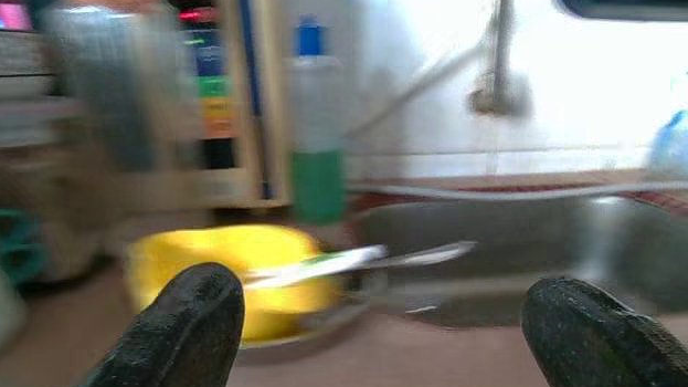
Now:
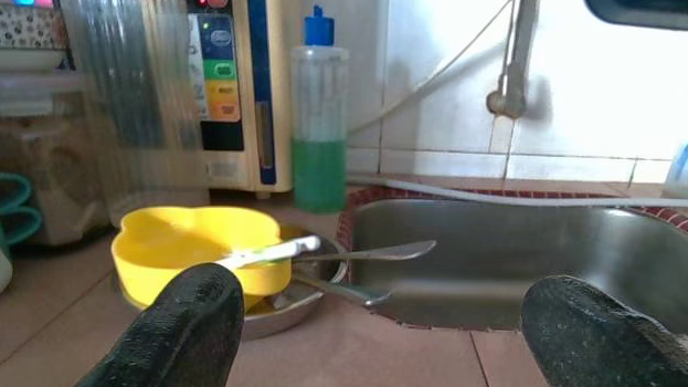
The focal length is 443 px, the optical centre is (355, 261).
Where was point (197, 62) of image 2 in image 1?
[190, 80]
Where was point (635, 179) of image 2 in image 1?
[619, 166]
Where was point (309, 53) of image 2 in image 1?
[306, 63]
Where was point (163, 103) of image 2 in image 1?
[161, 124]
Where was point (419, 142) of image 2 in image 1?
[405, 146]
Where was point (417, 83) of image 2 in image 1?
[400, 88]
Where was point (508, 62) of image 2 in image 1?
[492, 62]
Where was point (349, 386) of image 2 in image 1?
out of view
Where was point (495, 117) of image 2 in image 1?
[479, 116]
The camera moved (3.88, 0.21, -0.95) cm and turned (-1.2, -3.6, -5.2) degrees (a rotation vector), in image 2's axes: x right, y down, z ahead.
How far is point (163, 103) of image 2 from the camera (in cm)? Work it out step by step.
In image 1: (161, 124)
Lens distortion: small
Corrected for the turn = (161, 124) rotated by (1.2, 3.6, 5.2) degrees = (205, 102)
Disparity in x = 205 - 163 = 42 px
Pixels from centre = 205 - 355 = -150 px
Depth = (focal length * move right - pixels from centre * move ahead) / disparity = (443 * 3.88 - (-150) * (-0.95)) / 42 = (1718.84 - 142.5) / 42 = 1576.34 / 42 = 37.5 cm
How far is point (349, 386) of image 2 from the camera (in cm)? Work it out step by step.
In image 1: out of view, so can't triangulate
Depth: about 25.0 cm
